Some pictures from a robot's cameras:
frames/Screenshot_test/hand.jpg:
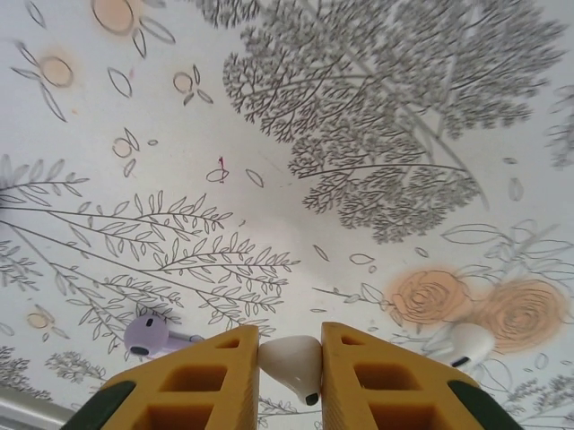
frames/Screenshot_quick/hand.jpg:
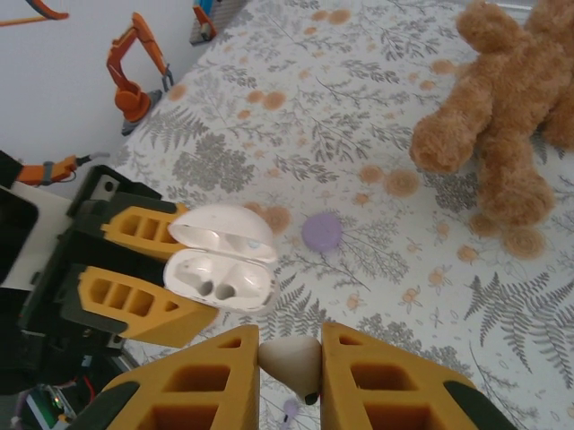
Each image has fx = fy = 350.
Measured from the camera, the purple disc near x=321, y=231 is four hundred thirty-three millimetres away.
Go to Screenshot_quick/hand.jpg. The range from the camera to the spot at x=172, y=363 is seventy-one millimetres.
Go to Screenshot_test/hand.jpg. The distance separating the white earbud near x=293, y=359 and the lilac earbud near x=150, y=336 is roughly sixty-seven millimetres.
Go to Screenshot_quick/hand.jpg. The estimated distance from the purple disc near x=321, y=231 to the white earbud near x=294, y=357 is three hundred fifty-two millimetres.
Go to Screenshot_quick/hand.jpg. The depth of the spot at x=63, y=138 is six hundred forty-seven millimetres.
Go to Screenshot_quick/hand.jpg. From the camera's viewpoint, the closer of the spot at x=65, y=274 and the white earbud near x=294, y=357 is the white earbud near x=294, y=357.
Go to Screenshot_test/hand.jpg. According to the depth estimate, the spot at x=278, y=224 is one hundred twenty-three millimetres from the camera.
